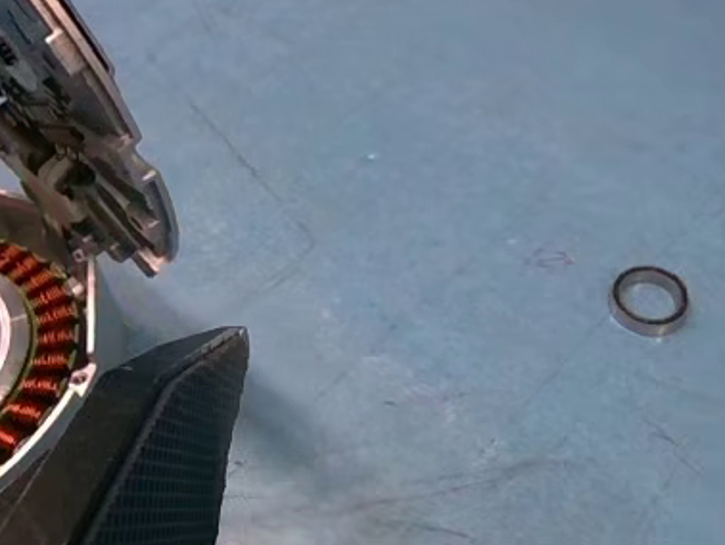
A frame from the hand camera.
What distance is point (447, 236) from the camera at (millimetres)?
212
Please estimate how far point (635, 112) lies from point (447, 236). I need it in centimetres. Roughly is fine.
8
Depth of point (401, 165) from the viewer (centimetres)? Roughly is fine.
23
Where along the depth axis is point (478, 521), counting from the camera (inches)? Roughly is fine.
6
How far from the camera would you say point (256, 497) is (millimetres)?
166
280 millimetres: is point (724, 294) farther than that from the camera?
Nope.
